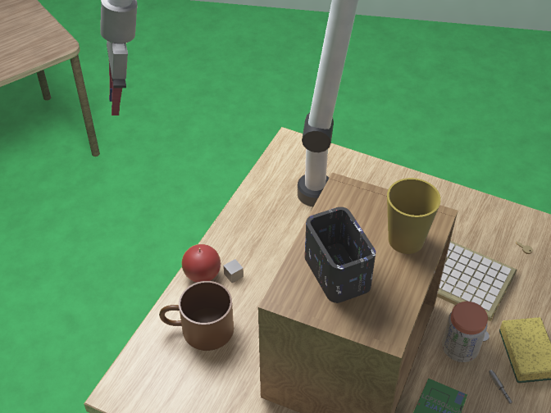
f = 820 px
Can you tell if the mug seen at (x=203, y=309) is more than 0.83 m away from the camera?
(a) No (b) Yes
b

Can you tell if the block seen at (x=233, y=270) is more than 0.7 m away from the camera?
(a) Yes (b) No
a

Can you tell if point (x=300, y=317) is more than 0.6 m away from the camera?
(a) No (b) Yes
b

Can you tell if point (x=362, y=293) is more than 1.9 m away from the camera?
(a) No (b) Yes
a

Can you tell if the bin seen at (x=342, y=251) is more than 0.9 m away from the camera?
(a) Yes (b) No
a

